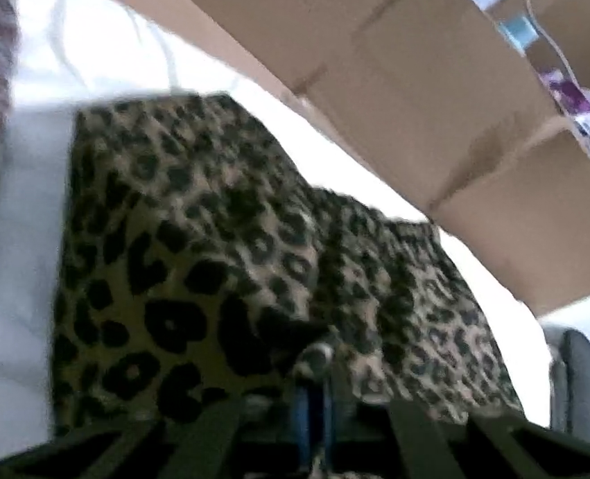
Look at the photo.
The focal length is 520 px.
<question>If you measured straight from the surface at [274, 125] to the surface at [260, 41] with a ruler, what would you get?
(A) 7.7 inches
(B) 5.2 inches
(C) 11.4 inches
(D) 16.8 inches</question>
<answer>(B) 5.2 inches</answer>
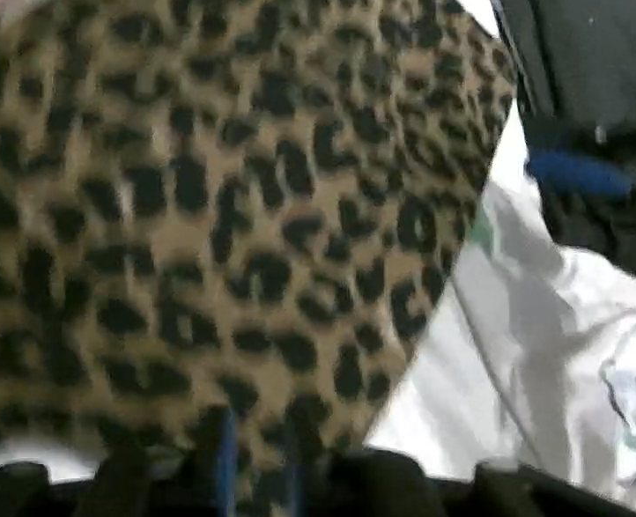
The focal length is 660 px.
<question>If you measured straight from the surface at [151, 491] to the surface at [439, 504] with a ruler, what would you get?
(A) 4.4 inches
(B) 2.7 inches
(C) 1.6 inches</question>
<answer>(C) 1.6 inches</answer>
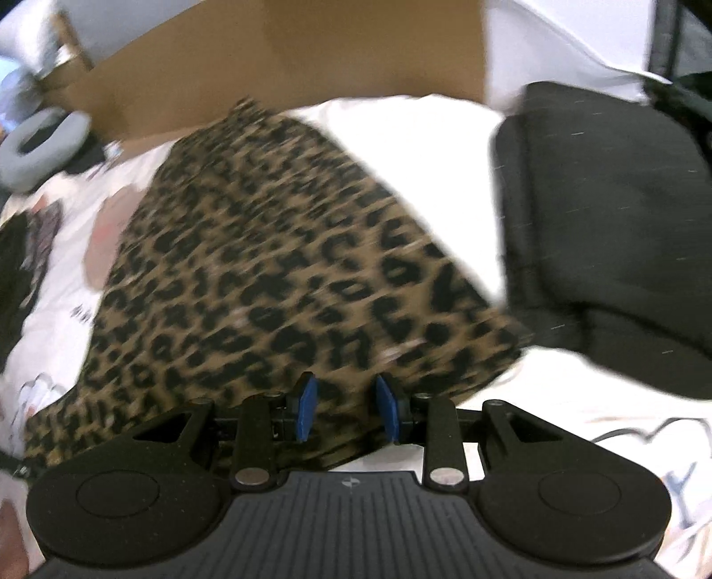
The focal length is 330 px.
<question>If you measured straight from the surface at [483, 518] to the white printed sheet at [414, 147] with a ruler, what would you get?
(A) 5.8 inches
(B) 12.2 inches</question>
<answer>(B) 12.2 inches</answer>
